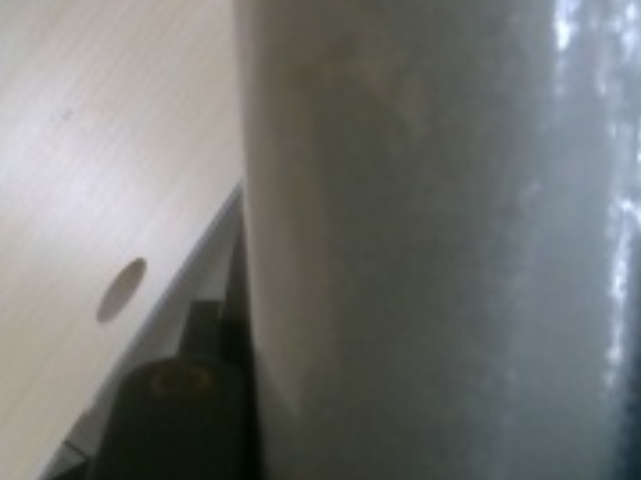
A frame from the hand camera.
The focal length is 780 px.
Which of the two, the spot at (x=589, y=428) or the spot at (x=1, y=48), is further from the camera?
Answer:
the spot at (x=1, y=48)
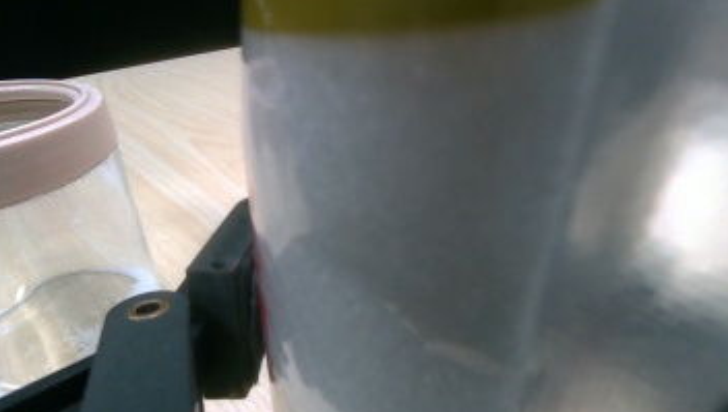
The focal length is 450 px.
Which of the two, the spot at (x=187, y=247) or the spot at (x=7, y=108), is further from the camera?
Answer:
the spot at (x=187, y=247)
